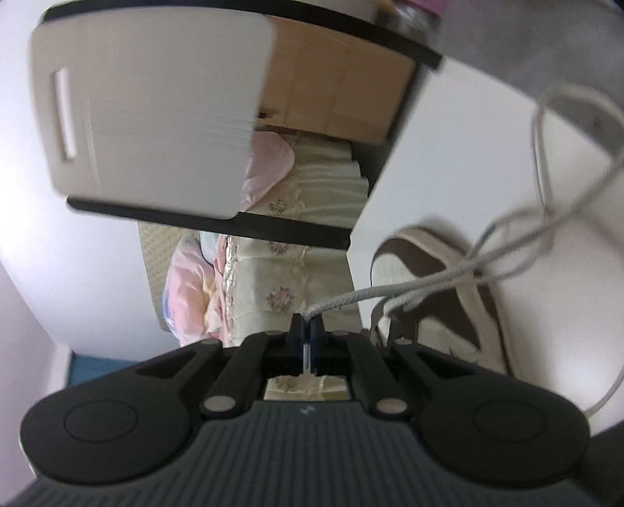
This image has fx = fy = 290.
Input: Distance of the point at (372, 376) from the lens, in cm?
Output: 6.9 cm
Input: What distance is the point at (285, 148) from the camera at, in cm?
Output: 102.1 cm
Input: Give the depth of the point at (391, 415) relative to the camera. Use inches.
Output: 2.1 in
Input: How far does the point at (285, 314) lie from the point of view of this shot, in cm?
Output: 55.5 cm
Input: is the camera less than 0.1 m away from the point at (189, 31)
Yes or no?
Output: No
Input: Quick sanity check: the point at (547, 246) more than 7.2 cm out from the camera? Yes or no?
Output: Yes
